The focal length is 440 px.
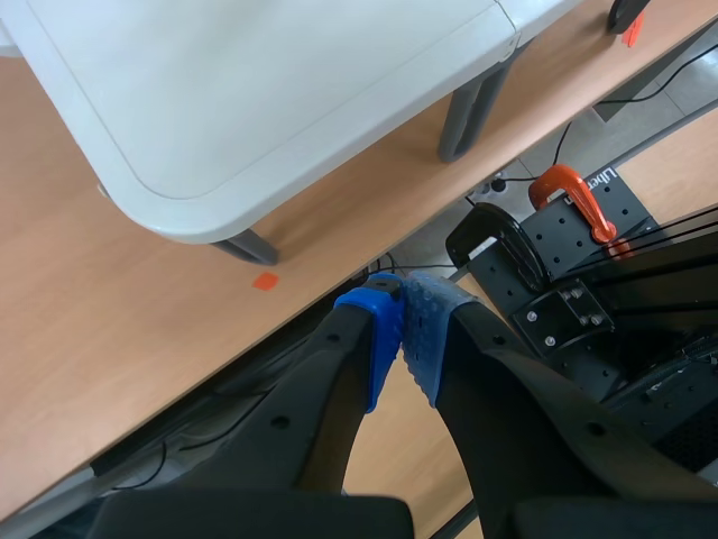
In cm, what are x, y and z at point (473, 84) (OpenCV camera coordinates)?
(8.3, -14.4, 32.7)

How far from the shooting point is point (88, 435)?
0.485 m

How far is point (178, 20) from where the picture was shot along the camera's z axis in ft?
0.931

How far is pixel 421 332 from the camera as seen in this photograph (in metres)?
0.122

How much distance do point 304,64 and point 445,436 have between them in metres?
0.366

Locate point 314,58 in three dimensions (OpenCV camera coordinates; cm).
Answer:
(-3.1, -13.9, 27.9)

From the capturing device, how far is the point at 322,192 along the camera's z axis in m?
0.497

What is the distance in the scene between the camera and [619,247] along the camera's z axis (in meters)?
0.397

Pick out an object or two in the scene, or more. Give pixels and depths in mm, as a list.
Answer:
- orange clamp (574, 193): 456 mm

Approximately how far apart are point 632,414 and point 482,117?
31.6 centimetres

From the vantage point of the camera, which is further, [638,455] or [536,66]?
[536,66]

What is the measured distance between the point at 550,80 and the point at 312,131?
36.2 cm

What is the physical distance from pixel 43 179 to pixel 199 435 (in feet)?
2.652

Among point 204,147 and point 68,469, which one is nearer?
point 204,147

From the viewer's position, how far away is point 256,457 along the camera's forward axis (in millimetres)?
63

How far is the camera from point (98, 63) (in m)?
0.278

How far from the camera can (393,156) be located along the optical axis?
49.8cm

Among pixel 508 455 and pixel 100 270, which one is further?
pixel 100 270
